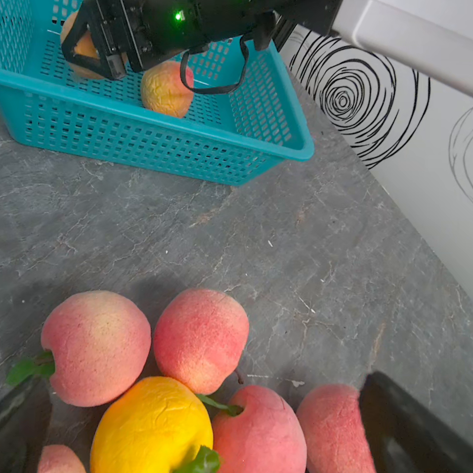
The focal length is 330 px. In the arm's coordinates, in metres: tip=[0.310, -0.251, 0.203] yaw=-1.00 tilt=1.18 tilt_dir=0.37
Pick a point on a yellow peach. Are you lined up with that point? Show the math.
Yellow peach: pixel (151, 433)
Where the gripper would land if lowered vertically: (98, 436)
Gap right in the image ≈ 0.027 m
Gap up in the image ≈ 0.001 m
Image right, in the arm's axes = (cos(yaw), sin(yaw)) = (cos(-1.00), sin(-1.00)) = (0.540, -0.841)
Image up, in the arm's axes = (-sin(yaw), cos(yaw)) = (0.841, 0.540)
Move = gap right · image right + gap up · image up = 0.027 · (0.540, -0.841) + 0.001 · (0.841, 0.540) = (0.015, -0.022) m
Target = tip + move = (0.310, -0.251) + (0.015, -0.022) = (0.325, -0.273) m
Length of the move = √(0.015² + (-0.022)²) = 0.027 m
Lined up (within 0.02 m)? 0.027 ≥ 0.02, so no
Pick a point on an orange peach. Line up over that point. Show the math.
Orange peach: pixel (85, 52)
Where the gripper would land if lowered vertically: (98, 436)
Gap right in the image ≈ -0.079 m
Gap up in the image ≈ 0.308 m
Image right, in the arm's axes = (cos(yaw), sin(yaw)) = (cos(-1.00), sin(-1.00)) = (0.540, -0.841)
Image up, in the arm's axes = (-sin(yaw), cos(yaw)) = (0.841, 0.540)
Move = gap right · image right + gap up · image up = -0.079 · (0.540, -0.841) + 0.308 · (0.841, 0.540) = (0.216, 0.233) m
Target = tip + move = (0.310, -0.251) + (0.216, 0.233) = (0.526, -0.018) m
Length of the move = √(0.216² + 0.233²) = 0.318 m
Lined up before the move (within 0.02 m)? 0.318 ≥ 0.02, so no
